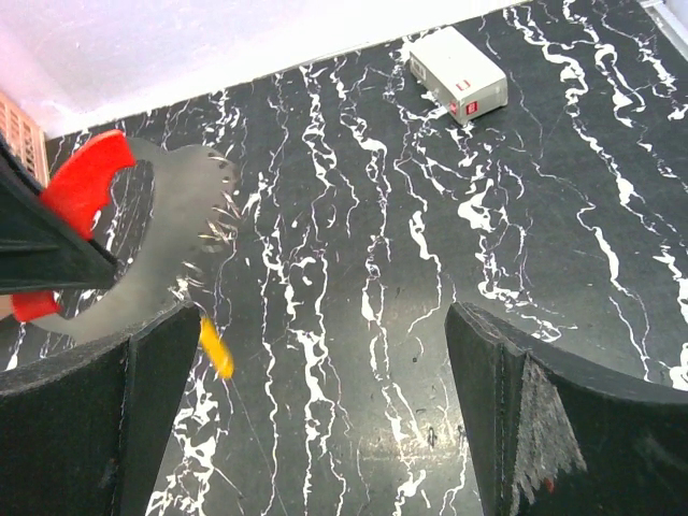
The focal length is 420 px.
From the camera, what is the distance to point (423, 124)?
0.453m

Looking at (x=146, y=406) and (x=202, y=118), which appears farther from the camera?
(x=202, y=118)

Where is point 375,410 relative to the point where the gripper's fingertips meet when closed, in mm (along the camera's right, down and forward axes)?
(31, 95, 169)

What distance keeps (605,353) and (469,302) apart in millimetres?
101

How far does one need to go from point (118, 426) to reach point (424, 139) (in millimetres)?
408

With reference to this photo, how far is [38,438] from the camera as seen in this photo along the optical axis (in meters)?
0.067

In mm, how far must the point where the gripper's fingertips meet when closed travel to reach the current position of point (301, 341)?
220

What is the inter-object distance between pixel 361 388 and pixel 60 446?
0.895 ft

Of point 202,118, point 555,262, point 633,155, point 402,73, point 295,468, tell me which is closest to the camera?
point 295,468

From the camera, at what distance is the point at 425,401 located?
313 millimetres

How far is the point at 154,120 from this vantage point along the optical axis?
22.80 inches

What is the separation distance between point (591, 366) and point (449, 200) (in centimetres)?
32.3

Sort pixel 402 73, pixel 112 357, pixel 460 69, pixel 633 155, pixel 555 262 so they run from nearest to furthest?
pixel 112 357 < pixel 555 262 < pixel 633 155 < pixel 460 69 < pixel 402 73

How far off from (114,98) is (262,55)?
0.757 feet

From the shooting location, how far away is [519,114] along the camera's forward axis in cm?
42.7

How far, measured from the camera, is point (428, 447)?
0.298 m

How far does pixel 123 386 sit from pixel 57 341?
0.415 metres

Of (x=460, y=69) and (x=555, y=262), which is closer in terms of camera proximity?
(x=555, y=262)

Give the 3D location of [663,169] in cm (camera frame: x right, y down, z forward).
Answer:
(27.4, -8.0, 35.9)

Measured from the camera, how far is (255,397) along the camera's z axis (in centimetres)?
34.7

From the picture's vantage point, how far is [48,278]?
22.0 cm

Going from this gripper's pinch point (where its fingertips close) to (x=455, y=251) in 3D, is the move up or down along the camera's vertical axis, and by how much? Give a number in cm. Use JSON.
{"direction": "up", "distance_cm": 2.6}

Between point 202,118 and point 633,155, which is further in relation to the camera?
point 202,118

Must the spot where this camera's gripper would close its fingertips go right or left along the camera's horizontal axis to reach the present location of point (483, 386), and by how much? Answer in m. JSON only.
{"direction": "right", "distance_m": 0.045}

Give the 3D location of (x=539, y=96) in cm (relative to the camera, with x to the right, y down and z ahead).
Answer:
(20.1, -17.1, 43.3)

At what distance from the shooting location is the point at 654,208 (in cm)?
34.4

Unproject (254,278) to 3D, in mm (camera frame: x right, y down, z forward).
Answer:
(-87, 16, 406)
